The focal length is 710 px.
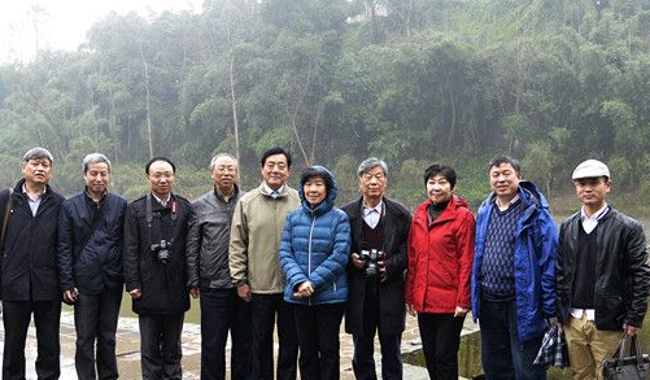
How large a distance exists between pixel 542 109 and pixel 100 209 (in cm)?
2448

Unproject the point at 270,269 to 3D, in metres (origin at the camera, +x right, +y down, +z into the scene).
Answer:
(-0.29, 0.42, 3.79)

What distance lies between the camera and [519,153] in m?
27.6

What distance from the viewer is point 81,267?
155 inches

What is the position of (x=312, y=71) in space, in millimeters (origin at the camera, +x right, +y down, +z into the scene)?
(-485, -4414, 26872)

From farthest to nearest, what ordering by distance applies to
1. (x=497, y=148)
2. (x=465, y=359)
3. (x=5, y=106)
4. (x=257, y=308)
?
1. (x=5, y=106)
2. (x=497, y=148)
3. (x=465, y=359)
4. (x=257, y=308)

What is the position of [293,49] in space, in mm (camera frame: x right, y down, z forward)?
(-1149, -5168, 26537)

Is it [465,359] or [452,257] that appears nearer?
[452,257]

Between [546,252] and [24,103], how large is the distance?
34074 mm

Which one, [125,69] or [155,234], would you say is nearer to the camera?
[155,234]

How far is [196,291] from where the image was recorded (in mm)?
4114

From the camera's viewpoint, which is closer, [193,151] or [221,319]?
[221,319]

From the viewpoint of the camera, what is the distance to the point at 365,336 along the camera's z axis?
3731 millimetres

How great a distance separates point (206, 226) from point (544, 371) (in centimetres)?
193

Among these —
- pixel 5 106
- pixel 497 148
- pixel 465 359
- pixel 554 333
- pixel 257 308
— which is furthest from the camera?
pixel 5 106

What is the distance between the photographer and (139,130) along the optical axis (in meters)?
32.5

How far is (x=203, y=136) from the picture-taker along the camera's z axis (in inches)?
1192

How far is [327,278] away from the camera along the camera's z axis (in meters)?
3.55

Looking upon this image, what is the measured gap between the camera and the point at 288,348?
12.8 ft

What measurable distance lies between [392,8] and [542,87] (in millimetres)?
9614

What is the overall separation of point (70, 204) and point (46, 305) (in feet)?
1.87

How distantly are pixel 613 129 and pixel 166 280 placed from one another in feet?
82.3

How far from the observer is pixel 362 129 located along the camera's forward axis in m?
28.9
